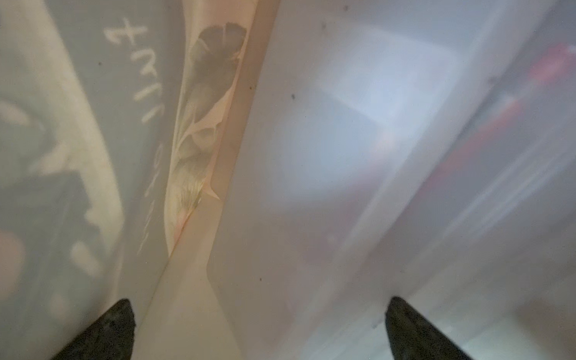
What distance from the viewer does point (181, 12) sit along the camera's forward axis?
0.104 meters

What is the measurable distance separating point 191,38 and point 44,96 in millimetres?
77

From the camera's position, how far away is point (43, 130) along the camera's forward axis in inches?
2.30

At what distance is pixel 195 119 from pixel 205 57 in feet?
0.120

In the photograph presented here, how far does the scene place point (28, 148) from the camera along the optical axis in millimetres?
56

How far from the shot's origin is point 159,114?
106 millimetres

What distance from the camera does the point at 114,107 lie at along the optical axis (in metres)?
0.079

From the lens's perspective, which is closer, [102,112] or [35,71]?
[35,71]

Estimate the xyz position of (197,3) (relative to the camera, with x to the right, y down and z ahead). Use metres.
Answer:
(-0.043, -0.078, 0.114)

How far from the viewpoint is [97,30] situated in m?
0.066

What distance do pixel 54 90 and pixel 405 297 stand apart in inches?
6.48

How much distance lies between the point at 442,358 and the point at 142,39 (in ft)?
0.428

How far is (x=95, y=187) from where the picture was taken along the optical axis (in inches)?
3.16

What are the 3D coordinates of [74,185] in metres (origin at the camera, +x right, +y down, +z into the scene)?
(-0.066, 0.002, 0.072)

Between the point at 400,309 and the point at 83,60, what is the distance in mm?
123

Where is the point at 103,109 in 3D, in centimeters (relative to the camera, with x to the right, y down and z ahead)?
(-5.9, -2.1, 7.6)

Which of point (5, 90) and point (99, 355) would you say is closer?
point (5, 90)

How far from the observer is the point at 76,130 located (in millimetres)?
67

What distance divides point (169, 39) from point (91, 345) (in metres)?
0.104

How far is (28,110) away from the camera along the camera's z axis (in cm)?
5.3
